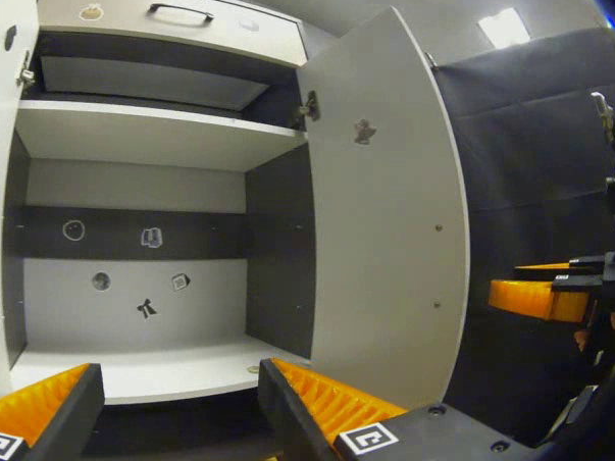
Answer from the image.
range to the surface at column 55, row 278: 19.2 inches
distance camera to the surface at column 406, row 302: 15.8 inches
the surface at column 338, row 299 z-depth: 19.6 inches
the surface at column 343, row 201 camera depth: 19.5 inches
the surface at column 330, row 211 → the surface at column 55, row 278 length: 21.1 inches
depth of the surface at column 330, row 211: 20.4 inches
